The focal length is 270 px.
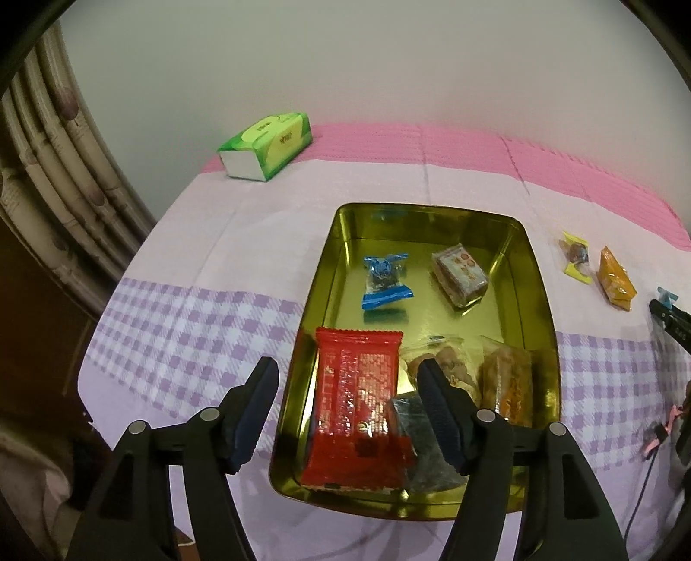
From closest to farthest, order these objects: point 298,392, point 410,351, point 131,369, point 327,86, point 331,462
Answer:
point 331,462
point 298,392
point 410,351
point 131,369
point 327,86

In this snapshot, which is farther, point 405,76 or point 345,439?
point 405,76

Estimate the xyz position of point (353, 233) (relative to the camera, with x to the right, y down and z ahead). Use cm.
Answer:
(0.7, -5.9, 26.3)

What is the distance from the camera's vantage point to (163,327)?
0.245m

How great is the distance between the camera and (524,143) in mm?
365

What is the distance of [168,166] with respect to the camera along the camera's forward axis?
23.48 inches

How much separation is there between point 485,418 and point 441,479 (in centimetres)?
7.8

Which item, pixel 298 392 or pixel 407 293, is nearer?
pixel 298 392

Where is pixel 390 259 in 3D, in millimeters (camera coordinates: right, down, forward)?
(38, -29, 229)

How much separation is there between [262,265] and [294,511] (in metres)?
0.233

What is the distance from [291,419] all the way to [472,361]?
0.468 feet

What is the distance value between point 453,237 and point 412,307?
0.087 m

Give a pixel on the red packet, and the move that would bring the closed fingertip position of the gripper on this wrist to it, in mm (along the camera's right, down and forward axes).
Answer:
(356, 401), offset (7, 35, 30)

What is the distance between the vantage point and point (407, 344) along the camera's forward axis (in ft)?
0.678

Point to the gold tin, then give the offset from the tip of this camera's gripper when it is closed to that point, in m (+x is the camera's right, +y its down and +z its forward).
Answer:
(536, 276), offset (0.153, -0.047, 0.044)

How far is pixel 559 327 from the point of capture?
0.629 feet

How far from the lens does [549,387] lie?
13.5 cm

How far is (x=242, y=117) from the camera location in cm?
46.1

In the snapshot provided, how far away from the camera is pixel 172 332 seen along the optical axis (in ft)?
0.785
